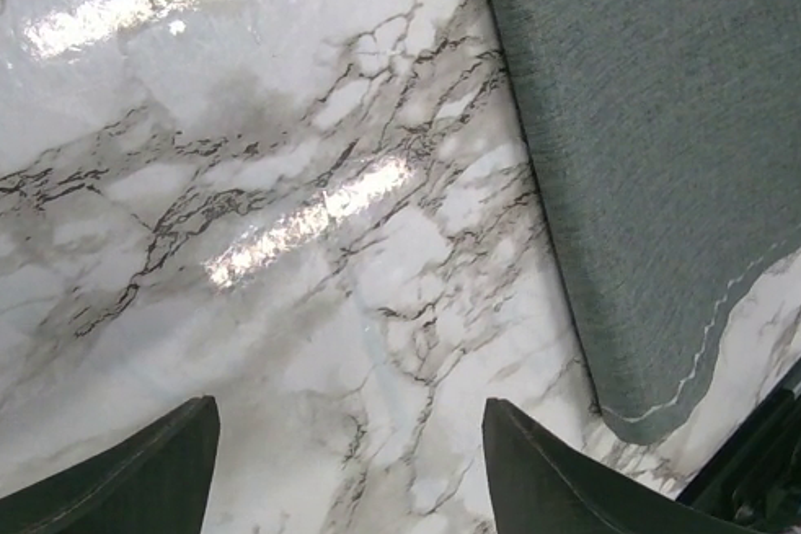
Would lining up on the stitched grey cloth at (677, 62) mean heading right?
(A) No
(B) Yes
(B)
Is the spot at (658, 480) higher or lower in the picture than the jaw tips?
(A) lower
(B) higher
(A)
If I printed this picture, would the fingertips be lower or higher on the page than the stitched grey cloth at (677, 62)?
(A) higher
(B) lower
(B)
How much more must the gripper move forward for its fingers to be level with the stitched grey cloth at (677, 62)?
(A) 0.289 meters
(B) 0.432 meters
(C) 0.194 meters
(C)
